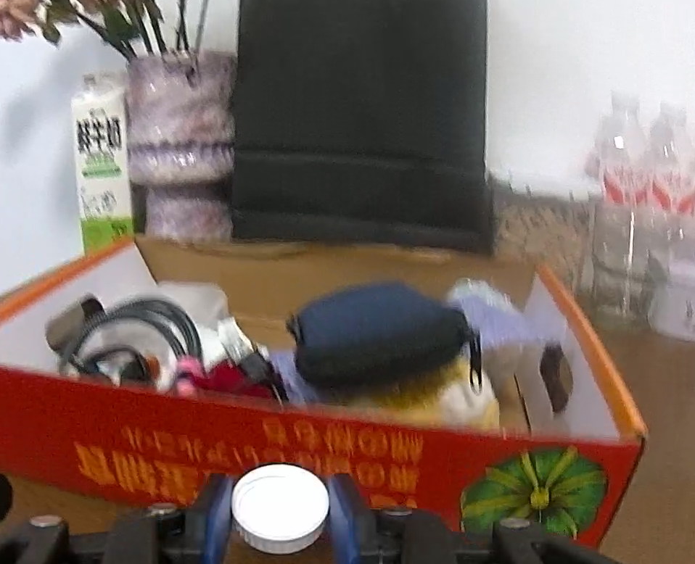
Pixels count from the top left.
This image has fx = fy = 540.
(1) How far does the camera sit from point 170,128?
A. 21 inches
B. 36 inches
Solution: A
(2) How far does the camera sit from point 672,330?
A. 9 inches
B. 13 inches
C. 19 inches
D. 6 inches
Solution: C
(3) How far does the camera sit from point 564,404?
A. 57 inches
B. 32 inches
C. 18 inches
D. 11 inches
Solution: D
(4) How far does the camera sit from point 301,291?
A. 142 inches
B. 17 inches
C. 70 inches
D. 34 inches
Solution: B
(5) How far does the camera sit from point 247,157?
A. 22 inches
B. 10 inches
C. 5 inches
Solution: A
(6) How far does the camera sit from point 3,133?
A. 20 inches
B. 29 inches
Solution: B
